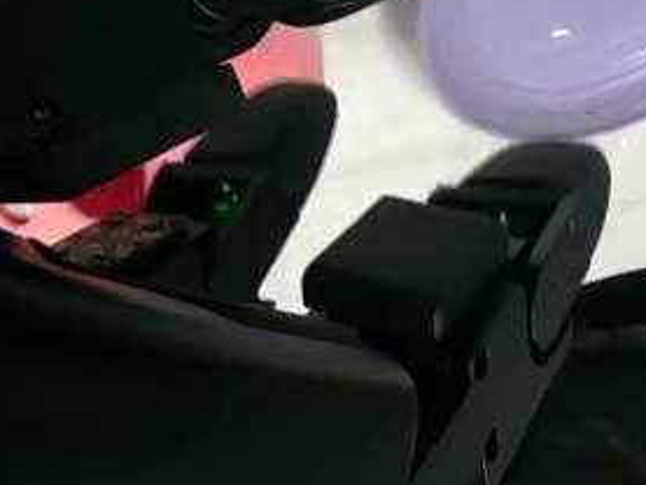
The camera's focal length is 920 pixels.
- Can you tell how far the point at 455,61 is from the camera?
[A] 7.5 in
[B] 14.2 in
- B
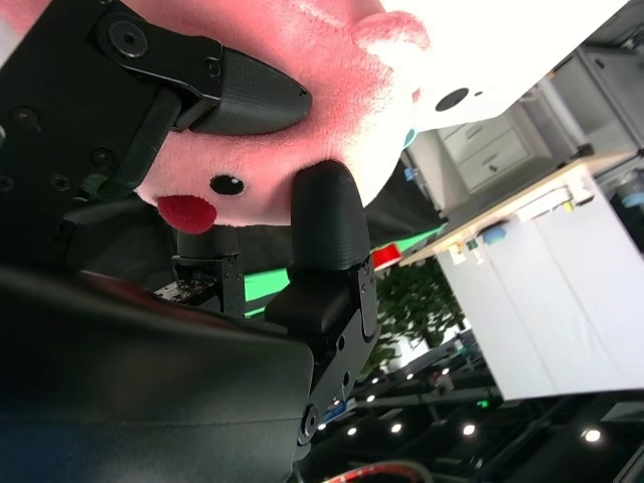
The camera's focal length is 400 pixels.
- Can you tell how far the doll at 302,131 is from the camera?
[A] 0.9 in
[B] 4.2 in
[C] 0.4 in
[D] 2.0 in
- B
